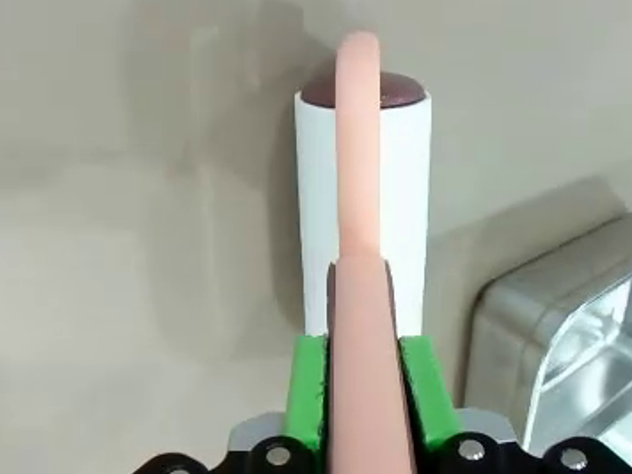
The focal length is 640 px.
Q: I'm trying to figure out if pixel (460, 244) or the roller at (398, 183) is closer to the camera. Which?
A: roller at (398, 183)
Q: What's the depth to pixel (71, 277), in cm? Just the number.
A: 19.6
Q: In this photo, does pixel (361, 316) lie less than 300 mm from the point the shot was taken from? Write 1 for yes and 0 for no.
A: 1
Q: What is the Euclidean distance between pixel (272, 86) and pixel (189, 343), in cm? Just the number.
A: 9.7
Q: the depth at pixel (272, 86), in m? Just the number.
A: 0.212
